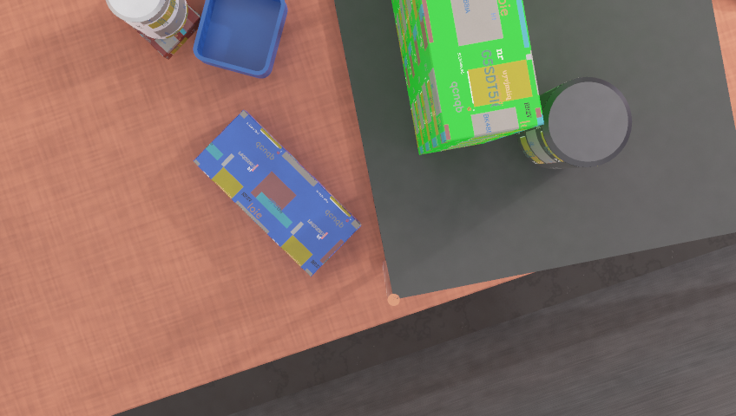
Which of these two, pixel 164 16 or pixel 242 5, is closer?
pixel 164 16

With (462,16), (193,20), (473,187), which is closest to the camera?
(462,16)

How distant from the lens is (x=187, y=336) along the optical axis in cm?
111.0

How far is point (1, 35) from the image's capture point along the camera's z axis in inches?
43.25

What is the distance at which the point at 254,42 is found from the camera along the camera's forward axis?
1.095 metres

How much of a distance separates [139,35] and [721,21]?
2.333 ft

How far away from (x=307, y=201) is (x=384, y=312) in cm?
17.0

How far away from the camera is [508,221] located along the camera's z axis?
2.550 feet

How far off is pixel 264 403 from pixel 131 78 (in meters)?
0.850

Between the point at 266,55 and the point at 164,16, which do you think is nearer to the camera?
the point at 164,16

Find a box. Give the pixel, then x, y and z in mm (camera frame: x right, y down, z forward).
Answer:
[277,192], at (-108, -18, 1070)

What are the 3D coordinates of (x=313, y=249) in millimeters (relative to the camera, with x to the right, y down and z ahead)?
(-65, 49, 1072)

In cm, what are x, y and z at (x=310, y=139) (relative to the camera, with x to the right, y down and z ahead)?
(-7.1, -8.4, 110.2)

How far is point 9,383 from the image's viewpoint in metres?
1.112

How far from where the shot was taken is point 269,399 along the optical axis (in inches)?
69.04

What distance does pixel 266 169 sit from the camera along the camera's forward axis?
1.069 m

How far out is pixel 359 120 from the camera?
775 millimetres

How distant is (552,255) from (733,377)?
38.4 centimetres
